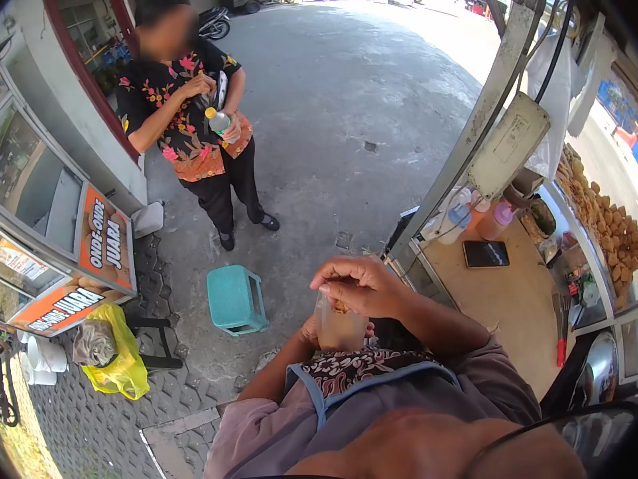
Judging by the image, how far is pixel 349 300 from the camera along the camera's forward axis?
27.4cm

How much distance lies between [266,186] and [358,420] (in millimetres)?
1816

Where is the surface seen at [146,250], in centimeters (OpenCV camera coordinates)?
(-135.5, 9.8, 159.0)

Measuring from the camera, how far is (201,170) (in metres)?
0.865

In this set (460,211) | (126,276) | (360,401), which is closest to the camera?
(360,401)

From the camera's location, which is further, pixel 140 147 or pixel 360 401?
pixel 140 147

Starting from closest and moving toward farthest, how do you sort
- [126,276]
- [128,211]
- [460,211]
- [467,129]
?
[467,129]
[460,211]
[126,276]
[128,211]

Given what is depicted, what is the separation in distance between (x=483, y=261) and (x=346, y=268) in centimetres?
131.9

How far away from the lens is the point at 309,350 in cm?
45.5

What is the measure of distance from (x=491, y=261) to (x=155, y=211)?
237.1 centimetres

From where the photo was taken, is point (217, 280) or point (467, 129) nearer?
point (467, 129)

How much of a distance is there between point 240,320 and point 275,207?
0.893 metres

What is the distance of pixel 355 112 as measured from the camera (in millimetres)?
2366

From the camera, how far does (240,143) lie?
911mm

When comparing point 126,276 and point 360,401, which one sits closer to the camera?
point 360,401

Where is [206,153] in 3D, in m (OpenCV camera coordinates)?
(-0.419, -0.321, 0.809)

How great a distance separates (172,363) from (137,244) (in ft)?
3.291

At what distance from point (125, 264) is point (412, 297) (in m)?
1.617

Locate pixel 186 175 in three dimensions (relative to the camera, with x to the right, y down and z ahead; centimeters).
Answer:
(-53.4, -25.7, 86.6)

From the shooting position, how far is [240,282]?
1143mm

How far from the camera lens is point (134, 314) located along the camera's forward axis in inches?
55.32

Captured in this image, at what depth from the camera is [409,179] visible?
179.8 cm

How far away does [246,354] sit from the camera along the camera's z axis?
1264 millimetres
